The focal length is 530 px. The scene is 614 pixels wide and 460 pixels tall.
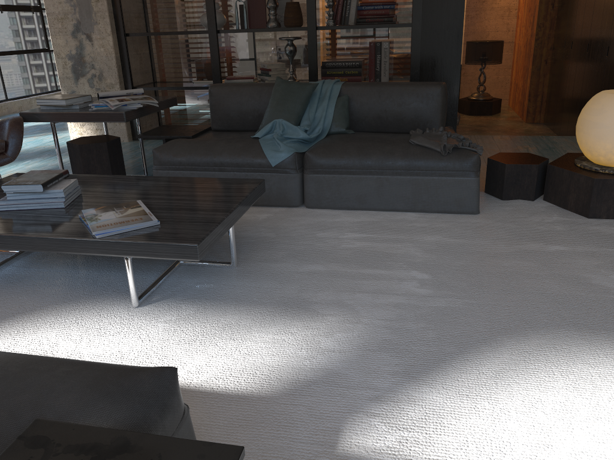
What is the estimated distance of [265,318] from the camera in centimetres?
207

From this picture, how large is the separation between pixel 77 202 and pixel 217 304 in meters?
0.91

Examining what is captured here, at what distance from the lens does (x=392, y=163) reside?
3072 millimetres

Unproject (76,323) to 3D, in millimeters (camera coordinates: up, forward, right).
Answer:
(-361, 2061, -893)

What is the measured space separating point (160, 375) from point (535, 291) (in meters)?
1.62

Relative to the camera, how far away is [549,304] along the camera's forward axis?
2084mm

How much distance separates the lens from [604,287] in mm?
2203

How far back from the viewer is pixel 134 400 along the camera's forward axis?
1078 millimetres

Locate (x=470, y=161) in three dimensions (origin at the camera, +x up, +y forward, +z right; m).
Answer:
(0.39, 2.99, 0.92)

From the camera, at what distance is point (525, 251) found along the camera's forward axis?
8.39 ft

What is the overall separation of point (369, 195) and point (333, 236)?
46 cm

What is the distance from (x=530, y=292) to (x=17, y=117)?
3347mm

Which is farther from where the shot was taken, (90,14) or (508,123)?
(508,123)

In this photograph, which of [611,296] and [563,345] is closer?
[563,345]

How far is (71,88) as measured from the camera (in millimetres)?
5377

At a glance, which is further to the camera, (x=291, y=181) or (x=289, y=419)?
(x=291, y=181)

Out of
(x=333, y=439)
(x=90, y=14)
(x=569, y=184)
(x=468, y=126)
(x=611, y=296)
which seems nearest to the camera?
(x=333, y=439)

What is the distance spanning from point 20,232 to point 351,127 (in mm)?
2190

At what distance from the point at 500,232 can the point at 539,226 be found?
240 mm

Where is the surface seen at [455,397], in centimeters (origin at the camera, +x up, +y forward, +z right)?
(-50, 159, 44)

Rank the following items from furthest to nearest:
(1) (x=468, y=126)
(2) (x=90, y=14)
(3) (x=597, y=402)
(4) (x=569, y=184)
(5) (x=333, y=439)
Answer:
(1) (x=468, y=126) → (2) (x=90, y=14) → (4) (x=569, y=184) → (3) (x=597, y=402) → (5) (x=333, y=439)

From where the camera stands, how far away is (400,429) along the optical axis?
4.84 ft

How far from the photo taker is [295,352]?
184 cm
